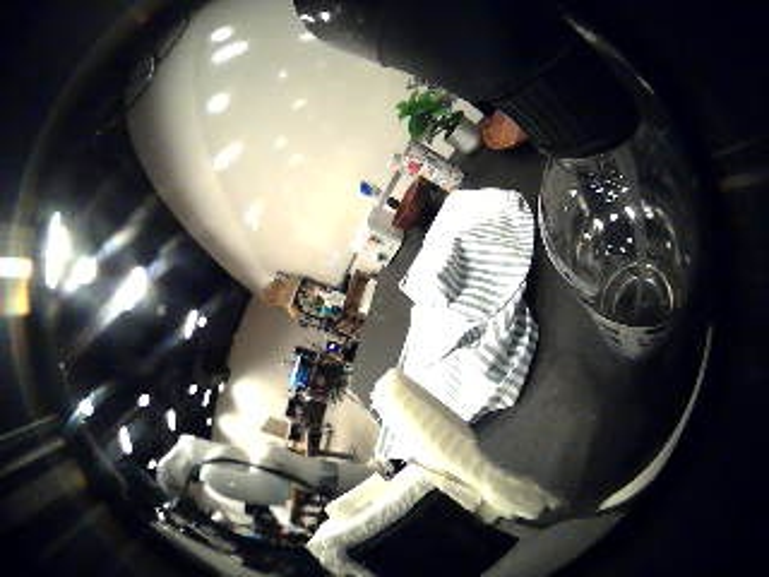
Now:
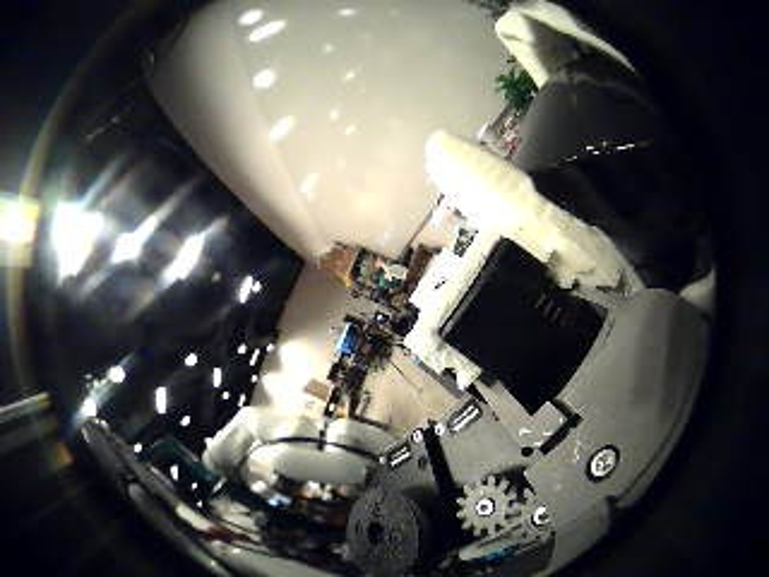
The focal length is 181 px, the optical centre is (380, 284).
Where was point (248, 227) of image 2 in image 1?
[192, 257]
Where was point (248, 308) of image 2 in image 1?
[194, 344]
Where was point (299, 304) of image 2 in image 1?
[247, 338]
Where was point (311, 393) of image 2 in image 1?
[269, 432]
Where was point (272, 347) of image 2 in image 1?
[224, 386]
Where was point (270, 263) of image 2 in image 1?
[214, 295]
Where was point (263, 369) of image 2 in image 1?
[217, 410]
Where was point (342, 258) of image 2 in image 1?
[285, 288]
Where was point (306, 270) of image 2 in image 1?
[251, 302]
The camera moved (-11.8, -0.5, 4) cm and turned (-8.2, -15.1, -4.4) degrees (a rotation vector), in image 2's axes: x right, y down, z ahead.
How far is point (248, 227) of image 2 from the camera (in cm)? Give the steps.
Same point in image 1: (192, 257)
Lens distortion: too large to triangulate
Depth by eye ≈ 341.4 cm
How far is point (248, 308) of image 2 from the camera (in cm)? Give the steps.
Same point in image 1: (194, 344)
Lens distortion: too large to triangulate
Depth by eye ≈ 428.0 cm
